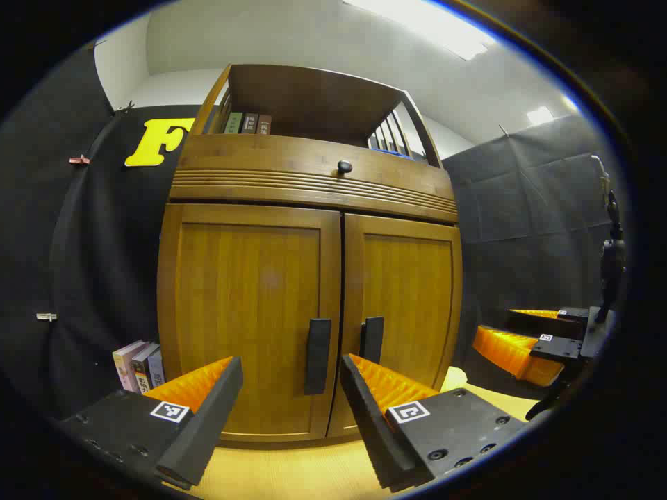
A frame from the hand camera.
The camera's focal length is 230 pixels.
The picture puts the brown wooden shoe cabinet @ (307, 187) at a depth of 0.34 m.
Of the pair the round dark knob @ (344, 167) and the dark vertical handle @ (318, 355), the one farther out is the round dark knob.
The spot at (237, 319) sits 0.27 m from the camera.
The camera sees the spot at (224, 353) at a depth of 0.26 m.
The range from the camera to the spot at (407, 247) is 0.38 m.
